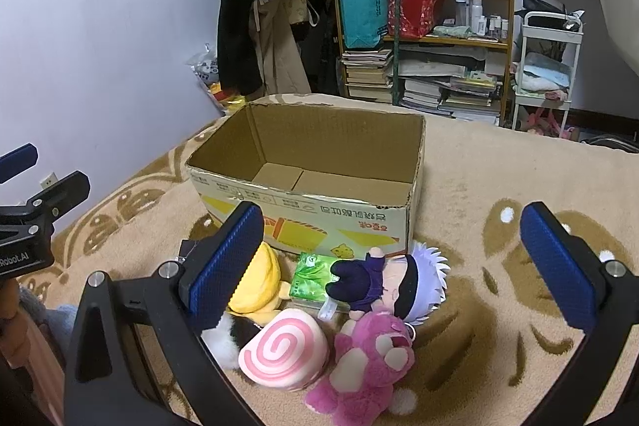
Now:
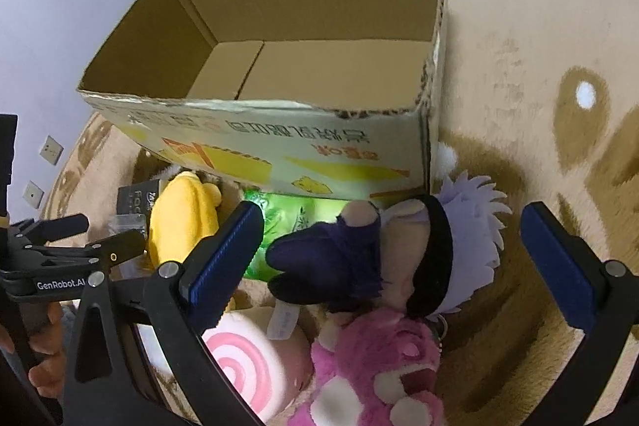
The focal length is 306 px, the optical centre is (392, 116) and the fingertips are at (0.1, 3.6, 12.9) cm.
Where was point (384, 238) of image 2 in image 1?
[385, 268]
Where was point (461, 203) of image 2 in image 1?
[422, 259]
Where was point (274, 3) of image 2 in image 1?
[318, 146]
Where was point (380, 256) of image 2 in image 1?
[383, 276]
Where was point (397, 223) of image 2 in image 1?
[391, 262]
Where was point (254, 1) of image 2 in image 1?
[304, 142]
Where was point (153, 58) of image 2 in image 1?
[230, 160]
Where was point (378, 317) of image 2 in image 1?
[378, 310]
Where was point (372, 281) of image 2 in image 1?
[378, 287]
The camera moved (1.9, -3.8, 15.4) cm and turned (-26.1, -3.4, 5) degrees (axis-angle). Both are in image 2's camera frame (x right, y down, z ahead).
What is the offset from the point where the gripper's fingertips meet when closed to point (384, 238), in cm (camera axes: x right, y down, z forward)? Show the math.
Same point in image 1: (385, 268)
Lens distortion: too large to triangulate
Depth ~ 11.8 cm
Right of the camera ~ -0.3 cm
Down from the camera ~ 5.0 cm
Offset = (right, down, depth) - fingertips = (-0.3, 5.0, 11.8) - (0.1, 3.6, 12.9) = (-0.4, 1.4, -1.1) cm
Between the fingers? yes
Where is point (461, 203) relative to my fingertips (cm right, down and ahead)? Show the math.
Same point in image 1: (422, 259)
Lens distortion: too large to triangulate
Depth ~ 13.0 cm
Right of the camera ~ 3.1 cm
Down from the camera ~ 3.9 cm
Offset = (right, down, depth) - fingertips = (3.1, 3.9, 13.0) - (0.1, 3.6, 12.9) = (3.0, 0.3, 0.1) cm
Between the fingers? maybe
